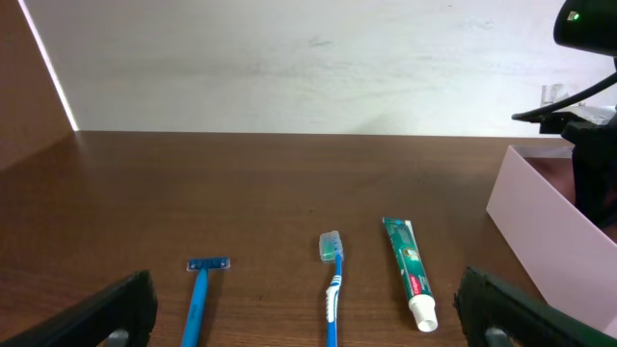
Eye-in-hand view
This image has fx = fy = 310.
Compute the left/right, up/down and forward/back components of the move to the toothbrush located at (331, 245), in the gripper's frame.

2.3 cm to the right, 14.7 cm down, 20.2 cm forward

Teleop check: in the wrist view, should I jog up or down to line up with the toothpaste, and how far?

14.2 cm down

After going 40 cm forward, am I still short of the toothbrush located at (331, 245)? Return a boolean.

false

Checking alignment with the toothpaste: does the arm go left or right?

right

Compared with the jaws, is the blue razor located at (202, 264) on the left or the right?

left

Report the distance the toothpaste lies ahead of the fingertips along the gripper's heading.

~12.1 cm

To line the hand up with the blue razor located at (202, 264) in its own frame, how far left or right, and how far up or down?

11.1 cm to the left, 15.6 cm down

